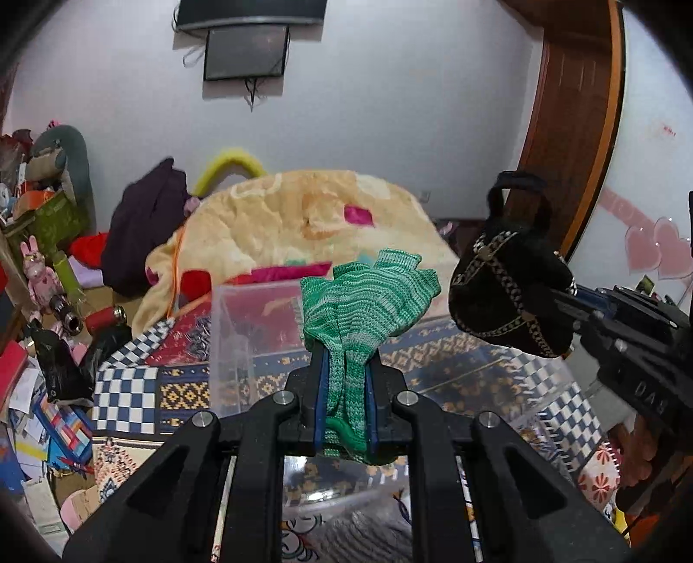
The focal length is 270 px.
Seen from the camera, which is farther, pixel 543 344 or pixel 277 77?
pixel 277 77

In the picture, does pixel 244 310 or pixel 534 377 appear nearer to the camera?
pixel 244 310

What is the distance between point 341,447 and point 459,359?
0.198m

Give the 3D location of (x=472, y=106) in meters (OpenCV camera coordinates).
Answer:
(0.876, -1.206, 1.412)

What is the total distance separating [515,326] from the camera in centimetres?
13.8

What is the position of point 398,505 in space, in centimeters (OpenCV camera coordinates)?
(3.8, 16.6, 14.0)

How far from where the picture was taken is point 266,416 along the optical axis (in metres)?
0.070

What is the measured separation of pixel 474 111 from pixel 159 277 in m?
2.000

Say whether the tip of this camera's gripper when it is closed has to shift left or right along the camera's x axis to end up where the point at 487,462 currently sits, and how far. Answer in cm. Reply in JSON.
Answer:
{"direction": "right", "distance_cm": 3.7}

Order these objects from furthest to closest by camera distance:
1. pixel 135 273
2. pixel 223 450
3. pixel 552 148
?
pixel 552 148
pixel 135 273
pixel 223 450

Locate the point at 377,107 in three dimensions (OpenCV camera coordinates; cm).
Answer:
(17.4, -98.4, 128.5)

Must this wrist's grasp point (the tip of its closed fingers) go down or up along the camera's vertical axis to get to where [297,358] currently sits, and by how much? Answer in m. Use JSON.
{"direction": "down", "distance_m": 0.038}

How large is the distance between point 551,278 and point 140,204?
33.49 inches

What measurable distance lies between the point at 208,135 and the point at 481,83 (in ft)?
5.820

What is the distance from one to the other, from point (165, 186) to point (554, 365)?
96.4cm

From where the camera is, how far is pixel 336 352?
0.331 ft

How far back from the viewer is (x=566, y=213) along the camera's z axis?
4.606 ft

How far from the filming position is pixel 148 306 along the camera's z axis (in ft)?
1.332

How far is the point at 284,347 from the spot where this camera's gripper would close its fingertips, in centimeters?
12.6

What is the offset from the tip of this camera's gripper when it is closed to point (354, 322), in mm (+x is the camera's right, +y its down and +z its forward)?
(3, -18, -25)

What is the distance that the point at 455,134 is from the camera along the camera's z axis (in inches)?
60.46

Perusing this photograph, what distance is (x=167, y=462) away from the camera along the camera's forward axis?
0.148 ft

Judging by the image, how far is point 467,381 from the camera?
23.0 centimetres

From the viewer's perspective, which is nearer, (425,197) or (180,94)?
(180,94)

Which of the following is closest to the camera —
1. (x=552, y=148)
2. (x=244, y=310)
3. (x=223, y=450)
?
(x=223, y=450)

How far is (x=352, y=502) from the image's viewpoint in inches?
5.55

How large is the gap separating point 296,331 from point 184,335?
0.589ft
